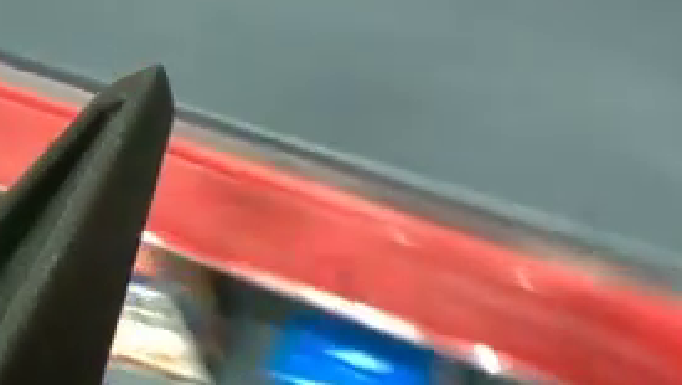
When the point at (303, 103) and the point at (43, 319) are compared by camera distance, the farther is the point at (303, 103).
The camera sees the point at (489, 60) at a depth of 296 mm.
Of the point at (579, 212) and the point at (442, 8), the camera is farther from the point at (442, 8).
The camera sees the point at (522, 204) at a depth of 263 mm.
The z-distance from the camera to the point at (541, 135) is 278 mm.
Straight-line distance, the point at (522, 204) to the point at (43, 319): 199 mm.
